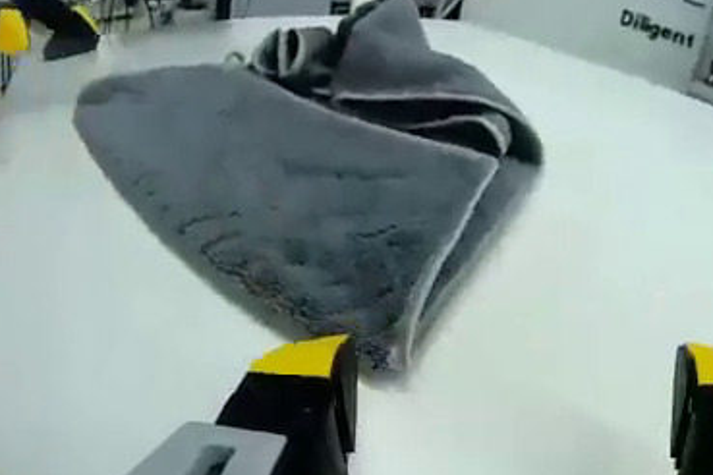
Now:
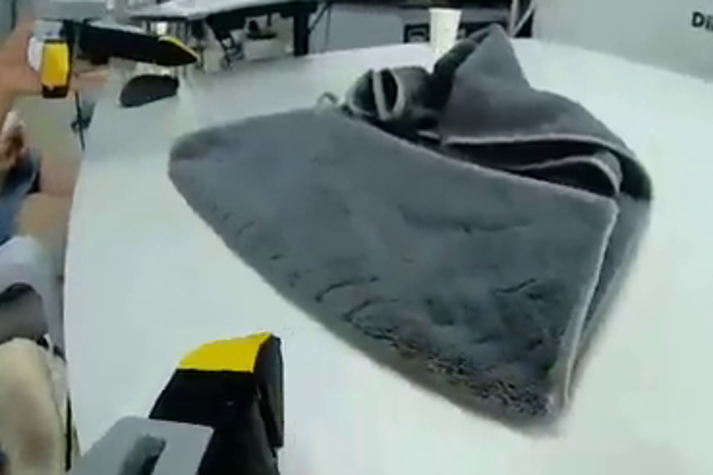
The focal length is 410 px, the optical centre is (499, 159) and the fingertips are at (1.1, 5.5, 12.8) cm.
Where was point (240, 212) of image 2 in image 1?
[129, 154]
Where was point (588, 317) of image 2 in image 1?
[446, 270]
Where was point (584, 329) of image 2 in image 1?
[440, 282]
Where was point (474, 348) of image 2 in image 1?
[322, 291]
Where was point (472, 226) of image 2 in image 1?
[345, 174]
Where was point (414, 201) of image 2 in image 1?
[295, 151]
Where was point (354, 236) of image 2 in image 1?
[230, 179]
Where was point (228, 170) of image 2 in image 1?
[127, 115]
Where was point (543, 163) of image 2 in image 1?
[432, 122]
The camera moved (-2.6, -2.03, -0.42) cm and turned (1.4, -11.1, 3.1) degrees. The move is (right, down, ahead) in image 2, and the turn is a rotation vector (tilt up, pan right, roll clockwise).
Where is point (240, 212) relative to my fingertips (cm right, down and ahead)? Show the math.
In image 1: (129, 154)
Lens distortion: too large to triangulate
Estimated depth ≈ 21.9 cm
Right of the camera ≈ -16.3 cm
Down from the camera ≈ 3.4 cm
From the fingertips = (right, down, depth) − fingertips = (-16.3, 3.4, 21.9) − (1.1, 5.5, 12.8) = (-17.4, -2.1, 9.1) cm
Would the fingertips close on that exact spot? no
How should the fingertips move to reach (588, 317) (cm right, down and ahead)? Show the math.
In image 1: (446, 270)
Lens distortion: too large to triangulate
Estimated depth ≈ 17.2 cm
Right of the camera ≈ 4.0 cm
Down from the camera ≈ 7.1 cm
From the fingertips = (right, down, depth) − fingertips = (4.0, 7.1, 17.2) − (1.1, 5.5, 12.8) = (2.9, 1.6, 4.4) cm
Would the fingertips close on that exact spot? no
